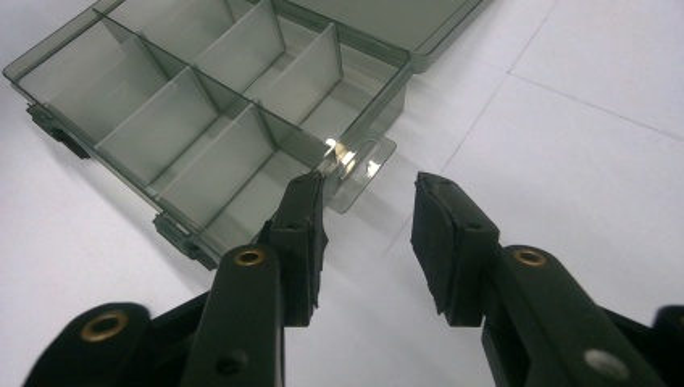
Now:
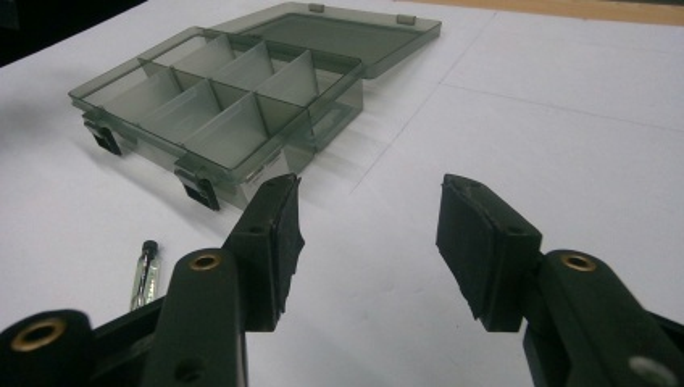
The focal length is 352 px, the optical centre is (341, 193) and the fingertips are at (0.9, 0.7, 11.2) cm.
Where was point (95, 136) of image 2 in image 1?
[50, 135]
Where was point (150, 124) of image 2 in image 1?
[119, 149]
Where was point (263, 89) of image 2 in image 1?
[270, 98]
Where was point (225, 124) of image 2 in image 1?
[218, 154]
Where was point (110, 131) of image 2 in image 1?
[67, 134]
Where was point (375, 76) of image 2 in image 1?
[424, 69]
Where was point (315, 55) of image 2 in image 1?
[342, 33]
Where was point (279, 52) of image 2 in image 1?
[292, 13]
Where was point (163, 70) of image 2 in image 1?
[130, 37]
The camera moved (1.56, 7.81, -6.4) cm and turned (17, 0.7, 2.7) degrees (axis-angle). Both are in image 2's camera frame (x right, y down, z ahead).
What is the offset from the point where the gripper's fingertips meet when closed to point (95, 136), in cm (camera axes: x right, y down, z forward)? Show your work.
In image 1: (50, 135)
Lens distortion: small
Without the rotation = (50, 135) rotated by (-17, -0.7, -2.7) degrees = (42, 254)
Disparity in y = 254 - 136 = 118 px
Pixels from centre = 254 - 193 = 61 px
Depth = (focal length * move down - pixels from centre * move ahead) / disparity = (352 * 7.81 - 61 * (-6.4)) / 118 = (2749.12 - (-390.4)) / 118 = 3139.52 / 118 = 26.6 cm
Right of the camera = (x - centre x) * depth / focal length = (95 - 341) * 26.6 / 352 = -18.6 cm
Down from the camera = (y - centre y) * depth / focal length = (136 - 193) * 26.6 / 352 = -4.3 cm
Offset = (right, down, depth) - fingertips = (-18.6, -4.3, 26.6) - (0.9, 0.7, 11.2) = (-19.5, -5.0, 15.4) cm
Between the fingers? no
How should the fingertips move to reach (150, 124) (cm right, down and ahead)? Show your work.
In image 1: (119, 149)
Lens distortion: small
Without the rotation = (119, 149) rotated by (-17, -0.7, -2.7) degrees = (111, 265)
Disparity in y = 265 - 124 = 141 px
Pixels from centre = 265 - 193 = 72 px
Depth = (focal length * move down - pixels from centre * move ahead) / disparity = (352 * 7.81 - 72 * (-6.4)) / 141 = (2749.12 - (-460.8)) / 141 = 3209.92 / 141 = 22.8 cm
Right of the camera = (x - centre x) * depth / focal length = (150 - 341) * 22.8 / 352 = -12.4 cm
Down from the camera = (y - centre y) * depth / focal length = (124 - 193) * 22.8 / 352 = -4.5 cm
Offset = (right, down, depth) - fingertips = (-12.4, -4.5, 22.8) - (0.9, 0.7, 11.2) = (-13.3, -5.2, 11.6) cm
Between the fingers? no
